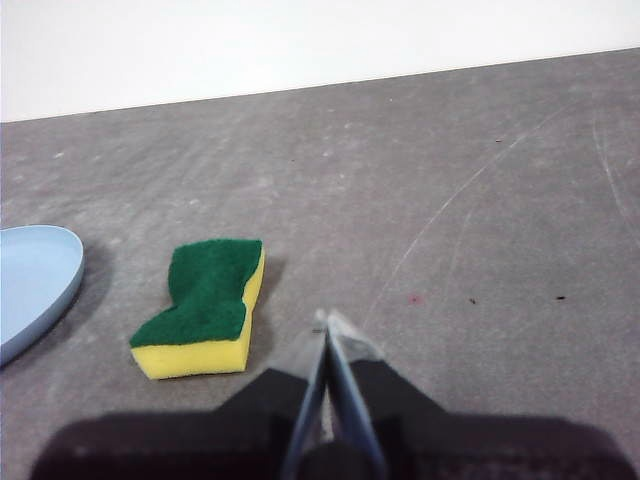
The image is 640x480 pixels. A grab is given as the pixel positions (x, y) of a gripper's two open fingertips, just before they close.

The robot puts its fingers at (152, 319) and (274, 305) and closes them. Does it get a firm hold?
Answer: Yes

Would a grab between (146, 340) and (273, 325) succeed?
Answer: Yes

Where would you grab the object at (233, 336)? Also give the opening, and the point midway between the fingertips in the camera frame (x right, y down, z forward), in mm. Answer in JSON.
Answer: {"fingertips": [[164, 288], [277, 285]], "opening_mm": 90, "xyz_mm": [-80, 36, 334]}

